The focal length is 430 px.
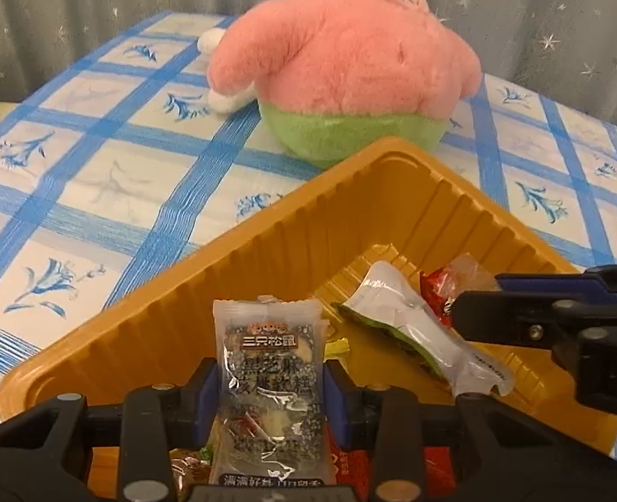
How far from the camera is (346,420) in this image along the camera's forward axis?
97mm

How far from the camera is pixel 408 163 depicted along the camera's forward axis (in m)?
0.26

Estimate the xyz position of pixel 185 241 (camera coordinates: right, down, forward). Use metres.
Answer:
(-0.082, -0.007, 0.281)

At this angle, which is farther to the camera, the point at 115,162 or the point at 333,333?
the point at 115,162

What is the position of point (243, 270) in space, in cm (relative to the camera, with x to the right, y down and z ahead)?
(-3.2, 0.9, 20.9)

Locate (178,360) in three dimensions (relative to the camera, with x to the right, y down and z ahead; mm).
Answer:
(-64, 54, 202)

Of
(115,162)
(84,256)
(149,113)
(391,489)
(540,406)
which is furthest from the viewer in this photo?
(149,113)

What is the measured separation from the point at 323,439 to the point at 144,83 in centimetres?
41.1

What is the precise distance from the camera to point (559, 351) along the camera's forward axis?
0.11 m

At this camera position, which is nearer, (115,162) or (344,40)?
(344,40)

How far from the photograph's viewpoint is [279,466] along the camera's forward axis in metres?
0.13

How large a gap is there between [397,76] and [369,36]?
32 mm

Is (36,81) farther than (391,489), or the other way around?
(36,81)

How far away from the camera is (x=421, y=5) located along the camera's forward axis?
0.927 ft

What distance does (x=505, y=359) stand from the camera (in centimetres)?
25.1

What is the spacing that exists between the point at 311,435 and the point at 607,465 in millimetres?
96

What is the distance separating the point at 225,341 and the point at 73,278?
0.16 m

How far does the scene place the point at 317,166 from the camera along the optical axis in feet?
1.07

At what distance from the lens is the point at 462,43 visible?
0.33 meters

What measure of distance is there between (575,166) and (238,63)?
1.277 ft

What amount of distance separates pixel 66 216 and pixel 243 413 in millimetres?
230

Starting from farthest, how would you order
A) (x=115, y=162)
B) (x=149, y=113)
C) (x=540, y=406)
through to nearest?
(x=149, y=113) → (x=115, y=162) → (x=540, y=406)

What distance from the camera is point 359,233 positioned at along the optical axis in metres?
0.28
